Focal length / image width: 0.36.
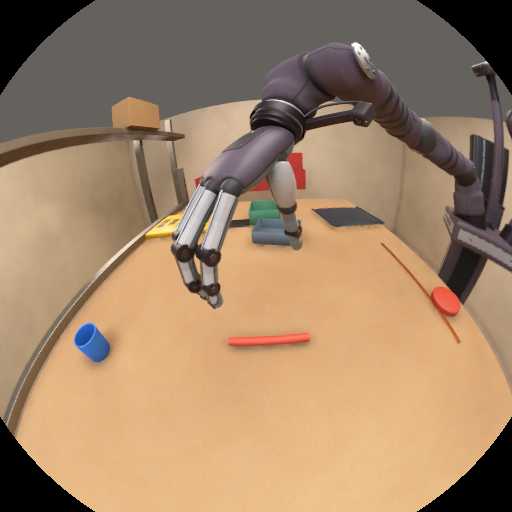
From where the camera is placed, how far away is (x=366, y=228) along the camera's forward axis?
665 mm

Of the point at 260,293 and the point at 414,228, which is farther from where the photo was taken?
the point at 414,228

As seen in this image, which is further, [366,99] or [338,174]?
[338,174]

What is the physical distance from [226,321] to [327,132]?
87.28 inches

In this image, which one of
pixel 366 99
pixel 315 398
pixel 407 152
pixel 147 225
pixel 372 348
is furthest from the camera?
pixel 147 225

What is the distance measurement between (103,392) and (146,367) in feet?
0.375

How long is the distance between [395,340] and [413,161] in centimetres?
253.5

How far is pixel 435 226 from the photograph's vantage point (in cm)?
132.8

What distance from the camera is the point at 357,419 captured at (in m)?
0.152

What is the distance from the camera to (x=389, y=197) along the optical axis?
6.465 feet

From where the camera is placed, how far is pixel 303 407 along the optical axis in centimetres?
18.8

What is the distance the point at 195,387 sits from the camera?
0.223 meters

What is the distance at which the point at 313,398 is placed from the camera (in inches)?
7.77

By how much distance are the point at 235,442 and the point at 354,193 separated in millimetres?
2498

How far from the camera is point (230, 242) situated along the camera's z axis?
63.9 cm

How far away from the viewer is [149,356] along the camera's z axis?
0.267m

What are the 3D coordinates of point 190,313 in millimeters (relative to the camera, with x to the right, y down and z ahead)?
(-142, 125, 365)

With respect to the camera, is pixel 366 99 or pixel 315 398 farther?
pixel 315 398

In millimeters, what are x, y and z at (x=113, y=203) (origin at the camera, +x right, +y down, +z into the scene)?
(-1717, -633, 1662)

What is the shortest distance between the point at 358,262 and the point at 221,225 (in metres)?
0.468

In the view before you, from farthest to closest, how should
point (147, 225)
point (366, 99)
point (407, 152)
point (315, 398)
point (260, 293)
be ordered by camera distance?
point (147, 225)
point (407, 152)
point (260, 293)
point (315, 398)
point (366, 99)

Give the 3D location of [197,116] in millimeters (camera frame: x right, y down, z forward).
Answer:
(-683, -1628, 1613)

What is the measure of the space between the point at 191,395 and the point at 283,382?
14.4cm
